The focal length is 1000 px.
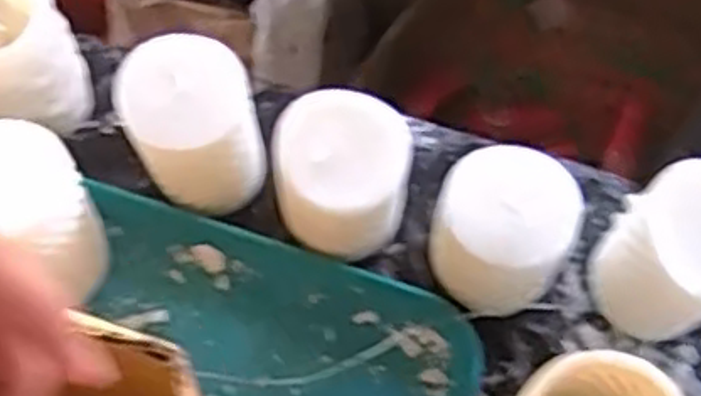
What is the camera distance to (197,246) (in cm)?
57.8

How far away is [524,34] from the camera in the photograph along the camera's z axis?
138.1 centimetres

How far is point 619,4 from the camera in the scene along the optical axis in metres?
1.33

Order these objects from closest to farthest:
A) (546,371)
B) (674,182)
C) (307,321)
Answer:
(546,371) < (674,182) < (307,321)

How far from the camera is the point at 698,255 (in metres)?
0.50

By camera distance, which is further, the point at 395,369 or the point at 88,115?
the point at 88,115

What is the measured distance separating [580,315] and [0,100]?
350mm

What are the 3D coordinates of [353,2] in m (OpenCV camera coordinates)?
(0.003, -0.253, 1.296)

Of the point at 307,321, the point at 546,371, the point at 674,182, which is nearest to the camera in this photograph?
the point at 546,371

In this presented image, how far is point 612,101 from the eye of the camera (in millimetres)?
1404

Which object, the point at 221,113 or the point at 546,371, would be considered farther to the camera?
the point at 221,113

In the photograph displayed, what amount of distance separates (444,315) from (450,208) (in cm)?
6.8

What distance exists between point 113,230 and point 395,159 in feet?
0.60

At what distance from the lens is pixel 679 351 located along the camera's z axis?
0.58 meters

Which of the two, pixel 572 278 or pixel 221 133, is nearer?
pixel 221 133

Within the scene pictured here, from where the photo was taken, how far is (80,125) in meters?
0.61

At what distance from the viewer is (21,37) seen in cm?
52.0

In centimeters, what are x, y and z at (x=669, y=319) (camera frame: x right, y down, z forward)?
(18.3, 7.0, 57.4)

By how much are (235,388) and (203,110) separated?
0.503 feet

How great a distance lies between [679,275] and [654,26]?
913mm

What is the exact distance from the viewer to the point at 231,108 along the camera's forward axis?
0.53m

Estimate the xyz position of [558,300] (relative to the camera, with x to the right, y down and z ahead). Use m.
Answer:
(0.123, 0.061, 0.590)

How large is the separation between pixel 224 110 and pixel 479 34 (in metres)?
0.92
